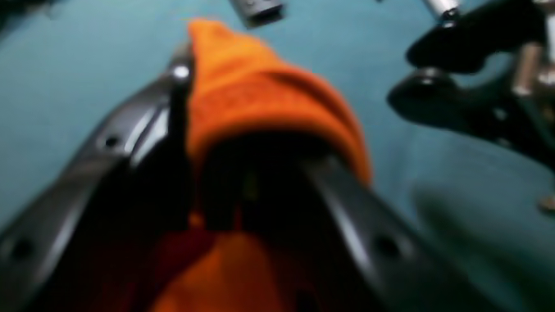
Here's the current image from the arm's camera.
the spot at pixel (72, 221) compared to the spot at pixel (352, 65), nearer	the spot at pixel (72, 221)
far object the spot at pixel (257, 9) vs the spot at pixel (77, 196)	the spot at pixel (257, 9)
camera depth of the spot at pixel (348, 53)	377 mm
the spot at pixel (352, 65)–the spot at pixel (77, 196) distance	327 mm
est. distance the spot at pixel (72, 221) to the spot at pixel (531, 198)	319 mm
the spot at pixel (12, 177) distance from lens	329 mm
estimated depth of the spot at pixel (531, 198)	318 mm
